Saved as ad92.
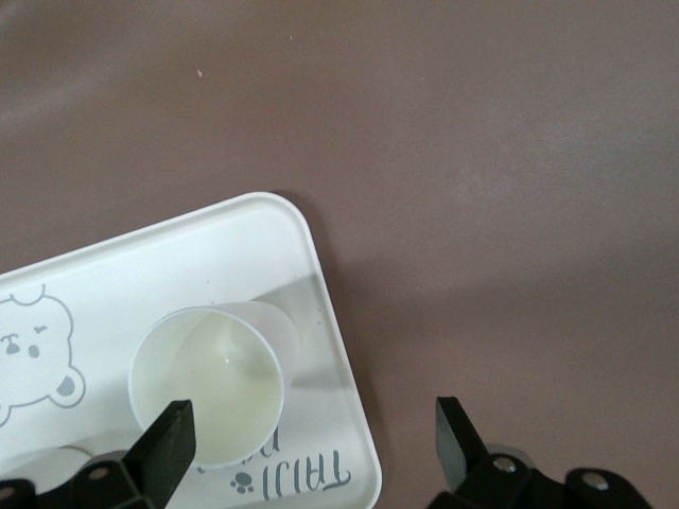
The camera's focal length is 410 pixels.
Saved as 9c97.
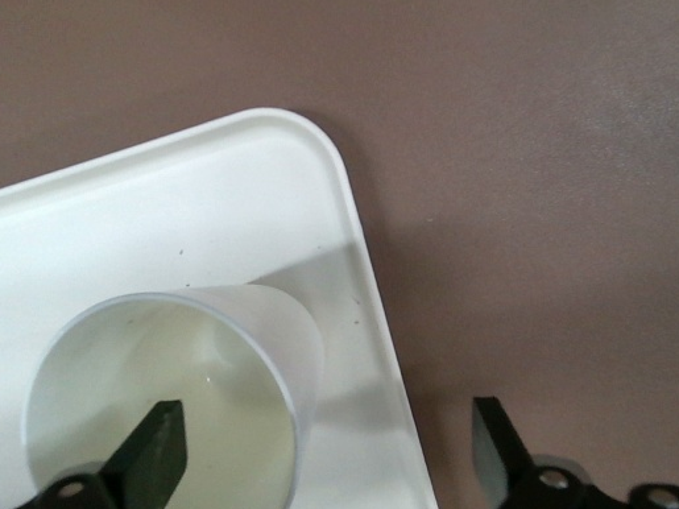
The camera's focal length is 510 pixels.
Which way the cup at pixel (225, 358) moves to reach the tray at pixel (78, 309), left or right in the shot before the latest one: left.
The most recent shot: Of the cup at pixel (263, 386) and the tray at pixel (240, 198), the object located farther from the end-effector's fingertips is the tray.
